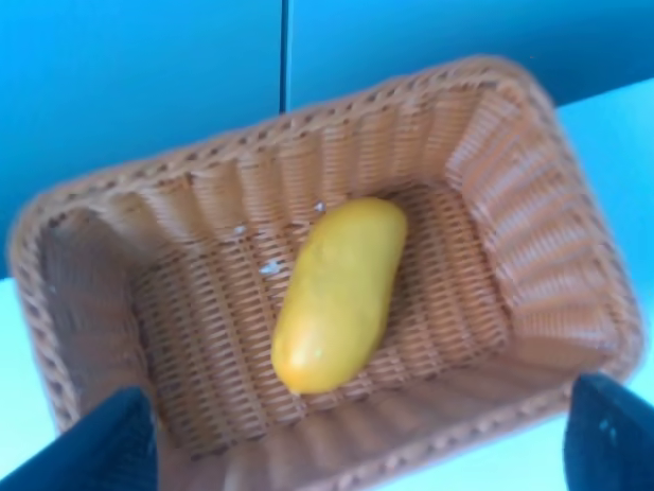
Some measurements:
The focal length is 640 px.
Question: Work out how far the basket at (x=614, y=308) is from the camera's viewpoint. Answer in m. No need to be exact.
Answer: About 0.33 m

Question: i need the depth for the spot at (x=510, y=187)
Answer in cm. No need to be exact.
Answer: About 38 cm

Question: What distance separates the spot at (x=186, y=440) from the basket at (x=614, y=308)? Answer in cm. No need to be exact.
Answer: About 24 cm

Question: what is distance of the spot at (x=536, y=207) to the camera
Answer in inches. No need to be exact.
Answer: About 14 in

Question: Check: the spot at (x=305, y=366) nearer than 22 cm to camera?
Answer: No

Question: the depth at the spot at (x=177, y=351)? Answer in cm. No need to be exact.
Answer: About 38 cm

